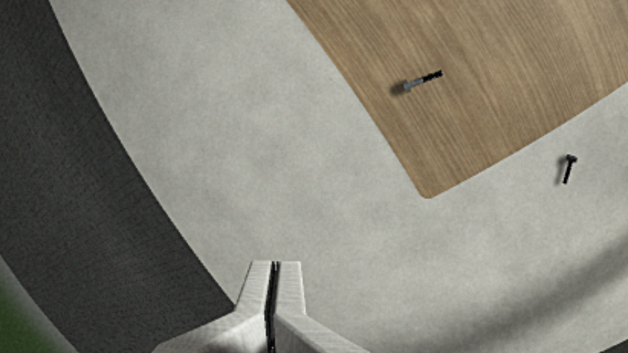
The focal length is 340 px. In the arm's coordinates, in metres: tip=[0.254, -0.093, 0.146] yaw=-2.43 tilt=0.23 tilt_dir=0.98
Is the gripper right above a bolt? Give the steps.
Bolt: at (420, 80)
Where the gripper would land: (347, 119)
Offset right in the image: about 0.062 m
Offset up in the image: about 0.043 m
Image right, in the arm's axes = (cos(yaw), sin(yaw)) = (cos(-2.43), sin(-2.43)) = (-0.757, -0.653)
Image up, in the arm's axes = (-sin(yaw), cos(yaw)) = (0.653, -0.757)
Move = offset right * image right + offset up * image up = 0.062 * (-0.757, -0.653) + 0.043 * (0.653, -0.757) = (-0.019, -0.073) m
New position = tip + move = (0.254, -0.093) + (-0.019, -0.073) = (0.235, -0.166) m
Length of the move = sqrt((-0.019)^2 + (-0.073)^2) = 0.075 m
Lined up (within 0.02 m)? 0.075 >= 0.02, so no
